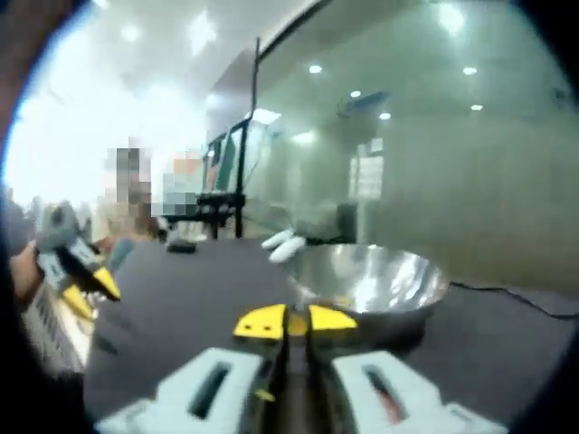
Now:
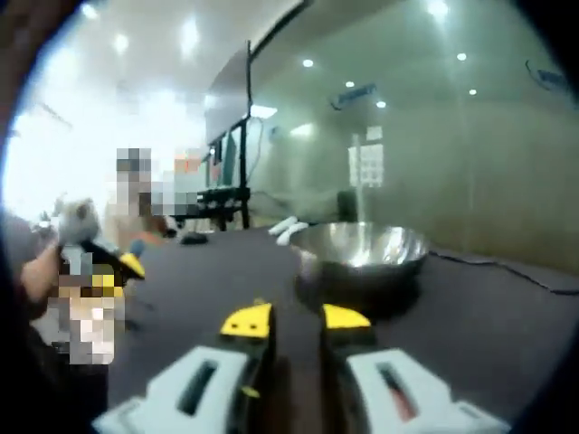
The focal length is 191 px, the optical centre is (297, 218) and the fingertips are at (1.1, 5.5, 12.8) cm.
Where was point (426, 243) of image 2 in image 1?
[444, 278]
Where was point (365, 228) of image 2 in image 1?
[374, 252]
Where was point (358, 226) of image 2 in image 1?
[366, 250]
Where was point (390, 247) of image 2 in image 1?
[400, 276]
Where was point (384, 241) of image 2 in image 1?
[393, 270]
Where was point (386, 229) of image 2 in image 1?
[397, 256]
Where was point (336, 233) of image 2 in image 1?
[339, 258]
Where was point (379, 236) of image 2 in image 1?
[388, 263]
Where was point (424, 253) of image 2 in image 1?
[441, 288]
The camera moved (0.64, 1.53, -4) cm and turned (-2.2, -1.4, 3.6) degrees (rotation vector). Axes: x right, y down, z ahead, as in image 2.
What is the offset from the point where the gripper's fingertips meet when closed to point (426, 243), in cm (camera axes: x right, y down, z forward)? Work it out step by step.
Match in image 1: (444, 278)
Lens distortion: too large to triangulate
Estimated depth ≈ 21.7 cm
Right of the camera ≈ 17.8 cm
Down from the camera ≈ 3.5 cm
Offset = (right, down, depth) − fingertips = (17.8, 3.5, 21.7) − (1.1, 5.5, 12.8) = (16.7, -2.0, 8.9) cm
If I closed now, would that point be between the fingertips? no
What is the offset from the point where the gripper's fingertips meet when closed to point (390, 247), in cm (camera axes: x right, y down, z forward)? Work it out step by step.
Match in image 1: (400, 276)
Lens distortion: too large to triangulate
Estimated depth ≈ 29.7 cm
Right of the camera ≈ 16.0 cm
Down from the camera ≈ 4.9 cm
Offset = (right, down, depth) − fingertips = (16.0, 4.9, 29.7) − (1.1, 5.5, 12.8) = (14.9, -0.6, 16.9) cm
If I closed now, would that point be between the fingertips? no
